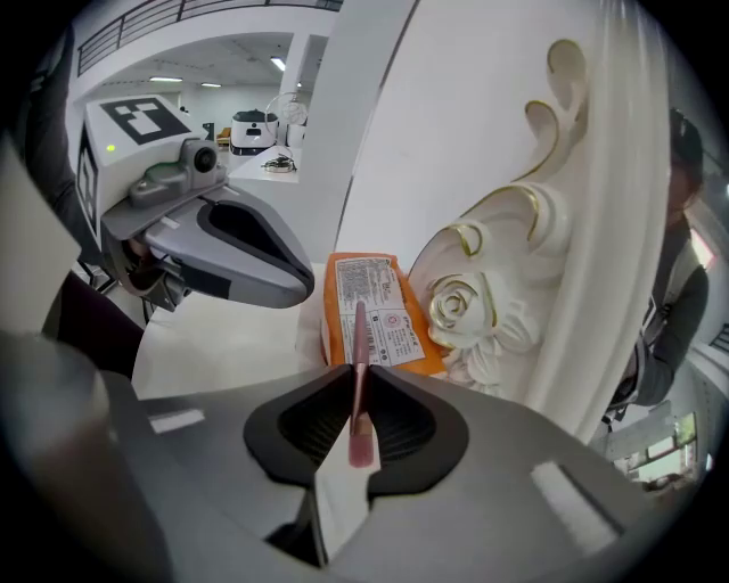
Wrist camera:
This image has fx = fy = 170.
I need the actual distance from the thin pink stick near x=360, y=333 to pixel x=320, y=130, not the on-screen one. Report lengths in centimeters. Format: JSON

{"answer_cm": 80.9}

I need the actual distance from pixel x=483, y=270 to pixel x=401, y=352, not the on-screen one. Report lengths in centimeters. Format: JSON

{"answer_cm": 9.3}

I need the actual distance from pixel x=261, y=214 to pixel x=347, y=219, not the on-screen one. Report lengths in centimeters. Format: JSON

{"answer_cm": 71.2}

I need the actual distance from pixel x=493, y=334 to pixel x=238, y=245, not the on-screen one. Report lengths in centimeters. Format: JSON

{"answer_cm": 17.9}

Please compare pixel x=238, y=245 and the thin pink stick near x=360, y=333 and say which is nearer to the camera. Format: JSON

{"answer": "pixel x=238, y=245"}

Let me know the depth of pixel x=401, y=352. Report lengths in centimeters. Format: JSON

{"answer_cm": 13.6}

